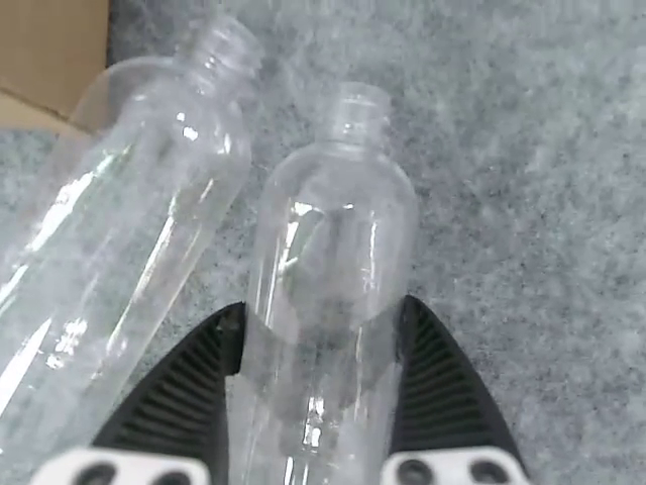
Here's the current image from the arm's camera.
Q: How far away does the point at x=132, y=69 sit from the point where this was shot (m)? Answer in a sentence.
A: The depth of the point at x=132, y=69 is 0.134 metres.
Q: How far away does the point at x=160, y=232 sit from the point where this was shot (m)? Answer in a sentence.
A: The depth of the point at x=160, y=232 is 0.135 metres.
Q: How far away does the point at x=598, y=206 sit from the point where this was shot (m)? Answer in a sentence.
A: The depth of the point at x=598, y=206 is 0.141 metres.
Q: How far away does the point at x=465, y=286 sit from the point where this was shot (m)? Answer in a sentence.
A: The depth of the point at x=465, y=286 is 0.140 metres.
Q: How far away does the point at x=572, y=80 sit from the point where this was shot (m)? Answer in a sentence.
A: The depth of the point at x=572, y=80 is 0.138 metres.
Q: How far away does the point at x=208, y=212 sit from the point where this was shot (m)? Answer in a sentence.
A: The depth of the point at x=208, y=212 is 0.137 metres.
